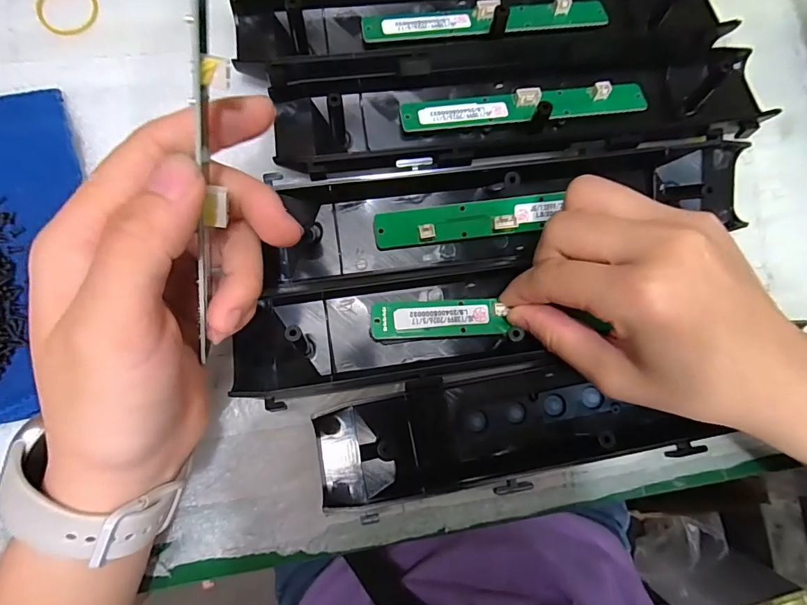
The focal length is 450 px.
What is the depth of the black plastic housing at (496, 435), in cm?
23.5
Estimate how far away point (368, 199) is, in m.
0.232
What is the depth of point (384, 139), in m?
0.234
